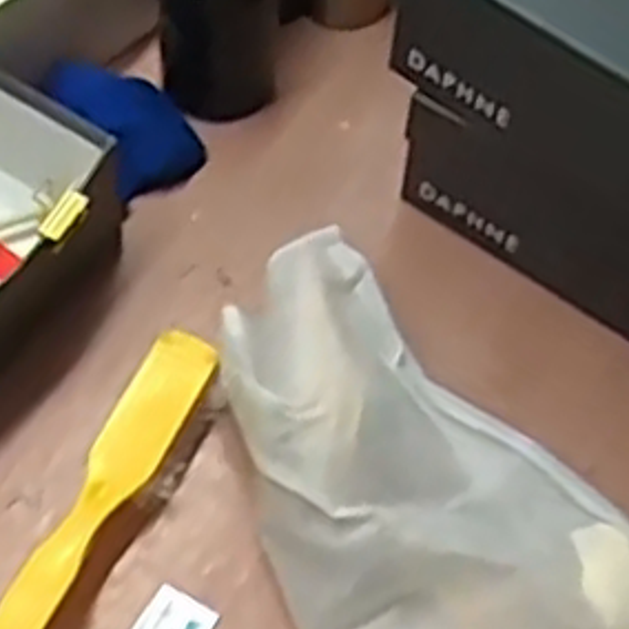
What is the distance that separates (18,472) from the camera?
0.734m

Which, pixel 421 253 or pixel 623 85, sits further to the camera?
pixel 421 253

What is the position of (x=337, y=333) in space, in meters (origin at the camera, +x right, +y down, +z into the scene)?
(0.012, 0.010, 0.695)

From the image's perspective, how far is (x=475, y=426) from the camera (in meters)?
0.694

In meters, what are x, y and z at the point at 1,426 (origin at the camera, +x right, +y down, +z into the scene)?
(-0.198, 0.071, 0.813)

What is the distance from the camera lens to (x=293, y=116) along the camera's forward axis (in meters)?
0.871

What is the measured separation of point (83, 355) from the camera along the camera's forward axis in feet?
2.693

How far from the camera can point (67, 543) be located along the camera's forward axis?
2.154 feet

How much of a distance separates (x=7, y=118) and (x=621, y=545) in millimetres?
434

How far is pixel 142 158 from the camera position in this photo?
832mm

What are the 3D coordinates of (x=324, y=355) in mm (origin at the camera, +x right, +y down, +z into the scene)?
(5, 21, 675)

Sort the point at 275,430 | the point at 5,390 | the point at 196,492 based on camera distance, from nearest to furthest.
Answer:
the point at 275,430
the point at 196,492
the point at 5,390

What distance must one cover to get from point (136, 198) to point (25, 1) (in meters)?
0.143

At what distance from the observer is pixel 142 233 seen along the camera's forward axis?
2.651 ft

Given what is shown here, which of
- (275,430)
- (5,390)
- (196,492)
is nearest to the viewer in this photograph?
(275,430)

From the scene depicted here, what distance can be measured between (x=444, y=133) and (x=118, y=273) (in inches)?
8.60

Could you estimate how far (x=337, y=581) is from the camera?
0.650 m

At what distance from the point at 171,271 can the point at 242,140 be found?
0.378 feet

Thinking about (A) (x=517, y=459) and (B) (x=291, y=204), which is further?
(B) (x=291, y=204)

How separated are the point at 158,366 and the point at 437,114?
0.223 m

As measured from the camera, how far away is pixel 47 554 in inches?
25.62

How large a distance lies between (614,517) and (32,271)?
372 millimetres

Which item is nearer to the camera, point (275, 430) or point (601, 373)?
point (275, 430)
